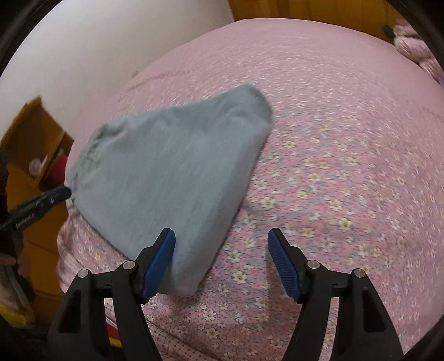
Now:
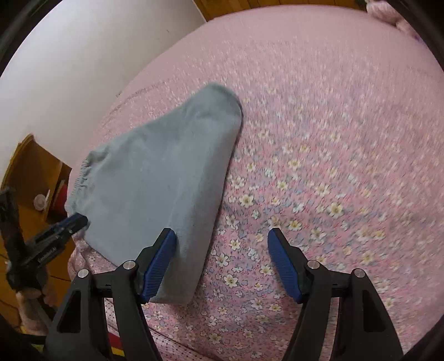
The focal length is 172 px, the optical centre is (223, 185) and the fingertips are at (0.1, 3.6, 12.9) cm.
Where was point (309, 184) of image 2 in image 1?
[325, 198]
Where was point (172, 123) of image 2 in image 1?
[202, 114]
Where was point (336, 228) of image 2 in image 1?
[342, 241]
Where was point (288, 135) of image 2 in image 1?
[311, 150]
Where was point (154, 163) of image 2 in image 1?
[176, 150]
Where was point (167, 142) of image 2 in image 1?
[193, 132]
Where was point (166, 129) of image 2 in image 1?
[194, 119]
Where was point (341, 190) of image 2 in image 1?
[351, 209]
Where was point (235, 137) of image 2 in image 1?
[262, 141]
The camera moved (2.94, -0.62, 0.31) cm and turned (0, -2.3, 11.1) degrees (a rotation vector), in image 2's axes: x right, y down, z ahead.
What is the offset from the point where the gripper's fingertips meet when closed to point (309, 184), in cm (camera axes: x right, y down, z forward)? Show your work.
In image 1: (325, 198)
Lens distortion: too large to triangulate
Depth by eye ~ 14.0 cm
Right of the camera ~ 7.6 cm
Down from the camera ~ -0.1 cm
From the fingertips = (right, down, depth) - fingertips = (7.6, -0.1, 14.0) - (0.1, 3.6, 12.9) = (7.5, -3.7, 1.1) cm
Between the fingers? no
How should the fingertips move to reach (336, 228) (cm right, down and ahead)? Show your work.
In image 1: (342, 241)
Lens distortion: too large to triangulate
Depth by eye ~ 11.4 cm
Right of the camera ~ 9.1 cm
Down from the camera ~ 3.5 cm
From the fingertips = (right, down, depth) - fingertips = (9.1, 3.5, 11.4) - (0.1, 3.6, 12.9) = (9.0, -0.1, -1.5) cm
Between the fingers? no
